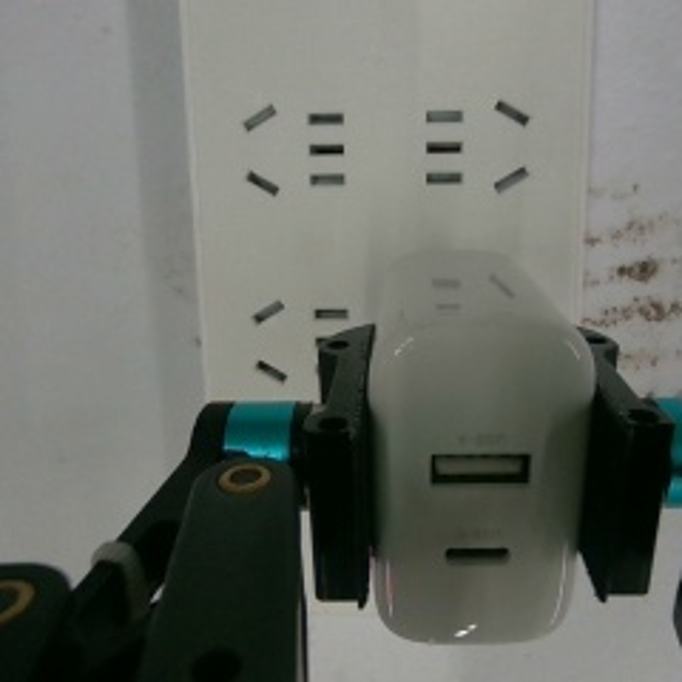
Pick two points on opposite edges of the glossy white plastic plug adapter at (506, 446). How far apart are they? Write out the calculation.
True span ≈ 2.8 cm
Endpoints: (376, 446), (583, 446)
Apparent span = 583 − 376 = 207 px
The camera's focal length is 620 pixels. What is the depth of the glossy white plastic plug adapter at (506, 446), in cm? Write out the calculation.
Depth = focal length × true span ÷ apparent span = 620 × 2.8 ÷ 207 = 8.4 cm
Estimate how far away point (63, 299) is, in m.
0.17
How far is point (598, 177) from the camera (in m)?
0.16
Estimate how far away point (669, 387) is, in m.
0.16
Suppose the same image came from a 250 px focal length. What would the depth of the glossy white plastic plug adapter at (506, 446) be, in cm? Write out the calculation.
Depth = focal length × true span ÷ apparent span = 250 × 2.8 ÷ 207 = 3.4 cm
